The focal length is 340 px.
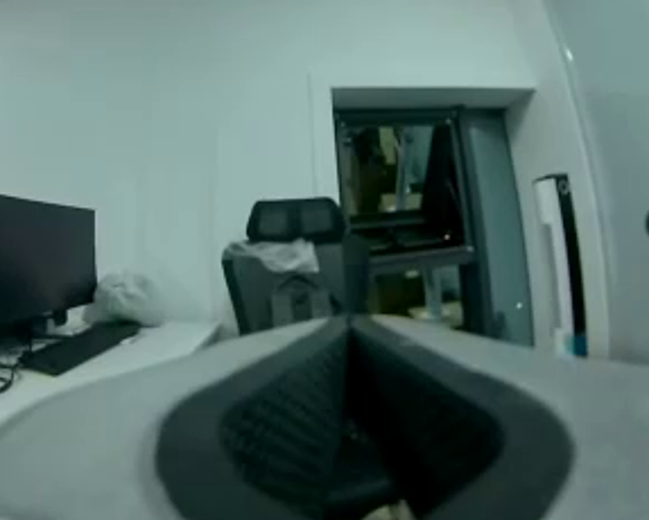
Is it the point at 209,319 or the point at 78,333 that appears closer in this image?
the point at 78,333

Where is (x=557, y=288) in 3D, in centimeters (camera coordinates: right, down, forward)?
(83.4, 14.5, 113.2)

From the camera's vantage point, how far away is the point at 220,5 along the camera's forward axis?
1334 millimetres

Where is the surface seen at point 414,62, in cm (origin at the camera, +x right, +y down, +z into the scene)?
(44.3, -92.7, 140.6)

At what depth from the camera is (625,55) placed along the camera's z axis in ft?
3.06

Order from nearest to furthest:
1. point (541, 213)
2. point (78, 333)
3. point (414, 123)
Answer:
point (78, 333)
point (541, 213)
point (414, 123)

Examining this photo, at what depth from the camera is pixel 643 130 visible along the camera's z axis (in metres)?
0.98

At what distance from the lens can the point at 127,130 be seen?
4.478 feet

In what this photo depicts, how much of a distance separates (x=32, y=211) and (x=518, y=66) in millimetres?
2196

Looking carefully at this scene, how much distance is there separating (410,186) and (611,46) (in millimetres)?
1329

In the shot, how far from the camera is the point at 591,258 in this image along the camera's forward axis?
1360mm

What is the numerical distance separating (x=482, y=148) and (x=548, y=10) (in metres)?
0.85

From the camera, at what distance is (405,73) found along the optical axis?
55.45 inches

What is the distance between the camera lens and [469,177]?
5.544 feet

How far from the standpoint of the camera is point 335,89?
4.615ft

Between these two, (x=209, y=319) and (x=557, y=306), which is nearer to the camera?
(x=557, y=306)

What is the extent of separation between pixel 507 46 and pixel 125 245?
215.4cm

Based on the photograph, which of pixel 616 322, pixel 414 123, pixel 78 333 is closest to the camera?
pixel 78 333

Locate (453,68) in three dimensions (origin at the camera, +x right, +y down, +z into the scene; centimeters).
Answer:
(64.6, -90.7, 142.1)

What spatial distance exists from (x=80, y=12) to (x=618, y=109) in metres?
2.72

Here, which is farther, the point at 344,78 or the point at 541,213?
the point at 344,78

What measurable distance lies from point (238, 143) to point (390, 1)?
3.546ft

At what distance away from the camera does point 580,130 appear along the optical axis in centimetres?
126.3
